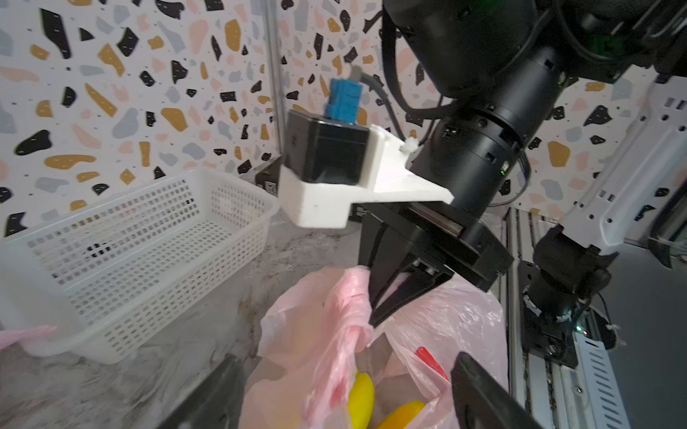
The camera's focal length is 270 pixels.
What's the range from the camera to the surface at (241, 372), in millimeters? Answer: 94 mm
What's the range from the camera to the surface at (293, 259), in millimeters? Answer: 531 mm
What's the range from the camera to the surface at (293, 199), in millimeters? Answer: 117 mm
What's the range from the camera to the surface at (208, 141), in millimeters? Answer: 699 mm
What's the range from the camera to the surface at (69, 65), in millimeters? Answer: 436 mm
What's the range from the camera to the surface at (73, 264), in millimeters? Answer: 449 mm
